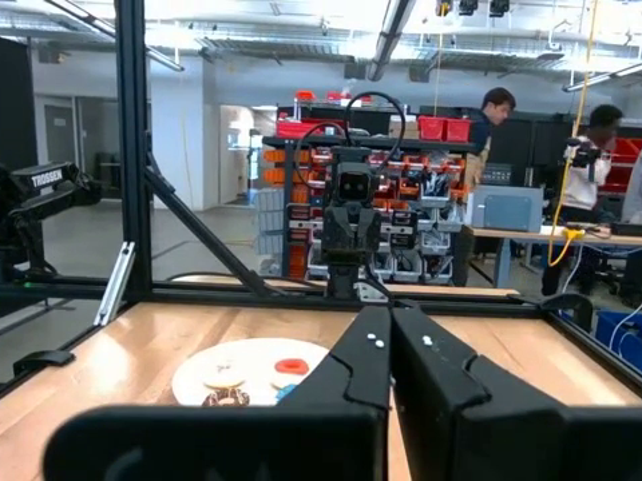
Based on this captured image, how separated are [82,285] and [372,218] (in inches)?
21.63

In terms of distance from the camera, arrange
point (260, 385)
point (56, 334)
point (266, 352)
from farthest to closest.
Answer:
1. point (56, 334)
2. point (266, 352)
3. point (260, 385)

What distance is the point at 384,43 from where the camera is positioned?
4.558m

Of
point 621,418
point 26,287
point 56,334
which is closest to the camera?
point 621,418

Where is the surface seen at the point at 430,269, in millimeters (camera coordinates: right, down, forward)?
(569, 149, 2225)

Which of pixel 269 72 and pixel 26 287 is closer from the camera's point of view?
pixel 26 287

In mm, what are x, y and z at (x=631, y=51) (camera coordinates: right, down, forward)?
(3298, -2008, 4376)

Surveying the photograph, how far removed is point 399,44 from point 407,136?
2.983 m

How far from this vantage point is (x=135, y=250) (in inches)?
29.31

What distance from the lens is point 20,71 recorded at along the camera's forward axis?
2692mm

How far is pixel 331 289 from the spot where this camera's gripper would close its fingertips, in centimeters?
66.0

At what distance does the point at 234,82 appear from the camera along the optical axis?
5122mm

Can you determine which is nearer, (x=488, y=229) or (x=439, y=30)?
(x=488, y=229)

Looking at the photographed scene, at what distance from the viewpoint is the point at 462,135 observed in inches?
85.92

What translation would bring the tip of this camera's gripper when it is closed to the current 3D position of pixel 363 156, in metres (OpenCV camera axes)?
(0.044, -0.138, 0.507)

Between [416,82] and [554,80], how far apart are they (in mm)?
1556

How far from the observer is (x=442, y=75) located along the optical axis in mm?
4831

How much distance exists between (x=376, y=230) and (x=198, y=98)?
4.993 m

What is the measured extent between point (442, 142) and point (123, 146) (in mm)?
1759

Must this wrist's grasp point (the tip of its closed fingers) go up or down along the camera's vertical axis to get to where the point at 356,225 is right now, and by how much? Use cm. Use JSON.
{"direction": "up", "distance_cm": 3.9}

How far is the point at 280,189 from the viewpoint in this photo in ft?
8.588

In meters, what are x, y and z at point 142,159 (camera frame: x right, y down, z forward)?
(-0.290, -0.132, 0.721)

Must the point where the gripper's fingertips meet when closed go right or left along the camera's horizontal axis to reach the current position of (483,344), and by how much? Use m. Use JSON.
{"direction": "right", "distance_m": 0.226}

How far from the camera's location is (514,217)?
2127 mm

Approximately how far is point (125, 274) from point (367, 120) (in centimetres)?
196.2

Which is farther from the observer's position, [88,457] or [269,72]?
[269,72]

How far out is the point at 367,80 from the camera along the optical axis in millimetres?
4983
